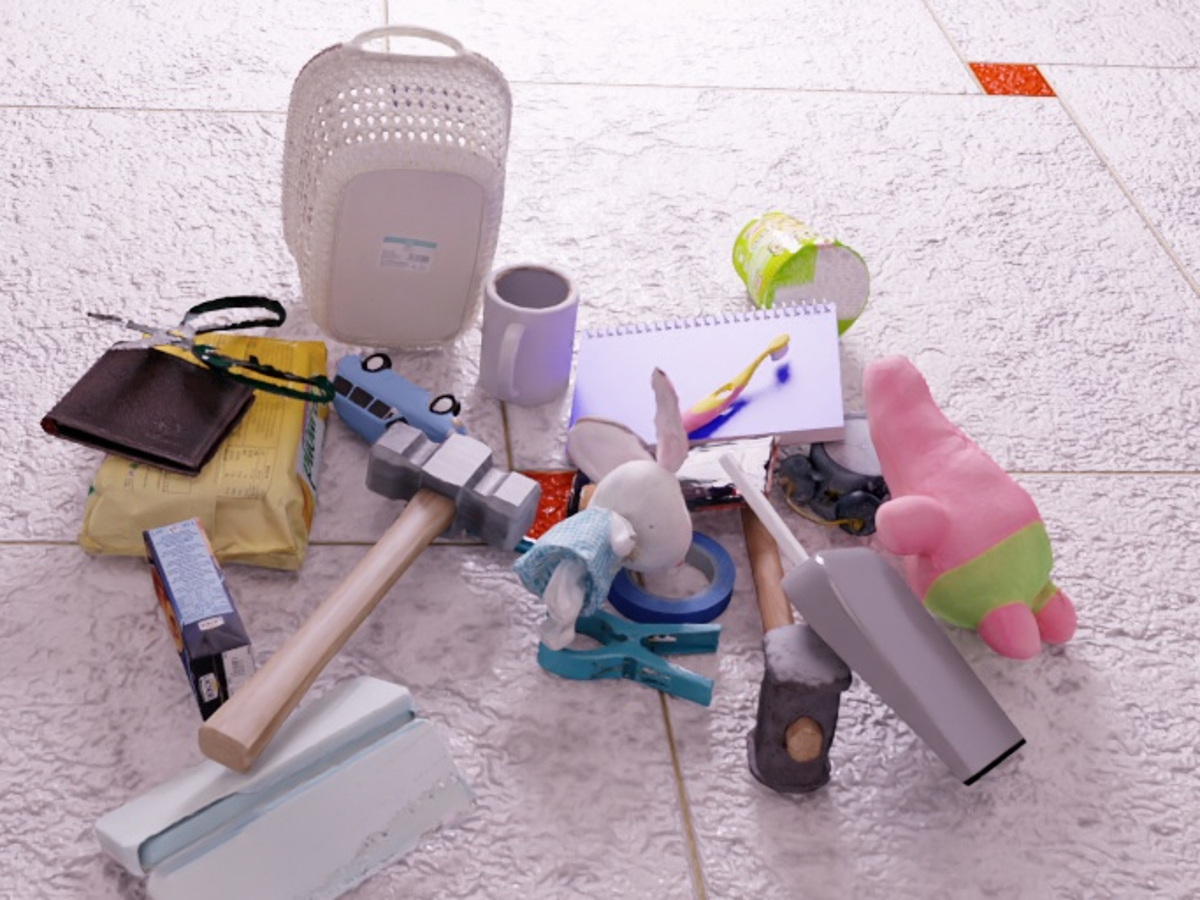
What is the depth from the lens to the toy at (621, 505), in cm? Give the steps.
Edge pixels: (656, 369), (552, 649)
Real span across the view ~ 20.2 cm
Span in the image = sqrt((656 - 552)**2 + (649 - 369)**2) = 299 px
Focal length ~ 1610 px
Distance from the camera = focal length * real span / span in the image = 1610 * 20.2 / 299 = 108.8 cm
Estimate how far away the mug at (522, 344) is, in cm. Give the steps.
Edge pixels: (533, 263), (520, 405)
Real span across the view ~ 11.4 cm
Span in the image = sqrt((533 - 520)**2 + (405 - 263)**2) = 143 px
Distance from the camera = focal length * real span / span in the image = 1610 * 11.4 / 143 = 128.3 cm
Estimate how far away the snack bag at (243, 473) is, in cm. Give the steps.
Edge pixels: (86, 500), (317, 500)
Real span across the view ~ 17.0 cm
Span in the image = 317 - 86 = 231 px
Distance from the camera = focal length * real span / span in the image = 1610 * 17.0 / 231 = 118.5 cm
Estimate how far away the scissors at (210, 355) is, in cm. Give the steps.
Edge pixels: (91, 312), (313, 402)
Real span across the view ~ 17.7 cm
Span in the image = sqrt((313 - 91)**2 + (402 - 312)**2) = 240 px
Distance from the camera = focal length * real span / span in the image = 1610 * 17.7 / 240 = 118.7 cm
